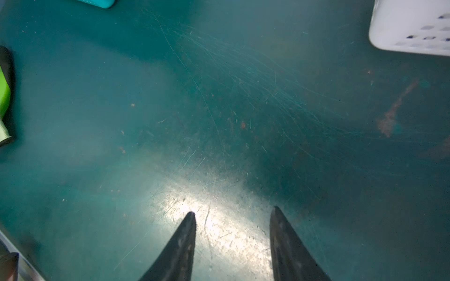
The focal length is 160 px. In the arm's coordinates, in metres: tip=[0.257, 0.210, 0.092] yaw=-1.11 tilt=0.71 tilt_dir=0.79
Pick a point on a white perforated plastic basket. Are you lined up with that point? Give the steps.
White perforated plastic basket: at (410, 24)
Going straight down, the gripper lands at: (243, 195)
Offset right in the image ≈ 0.139 m
Offset up in the image ≈ 0.129 m
Image right, in the arm's axes = (cos(yaw), sin(yaw)) = (cos(-1.11), sin(-1.11)) = (0.445, -0.896)
Image up, in the arm's axes = (-sin(yaw), cos(yaw)) = (0.896, 0.445)
Move = offset right × image right + offset up × image up = 0.139 × (0.445, -0.896) + 0.129 × (0.896, 0.445) = (0.177, -0.067) m
Target = tip + move = (0.257, 0.210) + (0.177, -0.067) = (0.434, 0.143) m
Length of the move = √(0.177² + (-0.067)²) = 0.189 m
Lined up (within 0.02 m)? 0.189 ≥ 0.02, so no
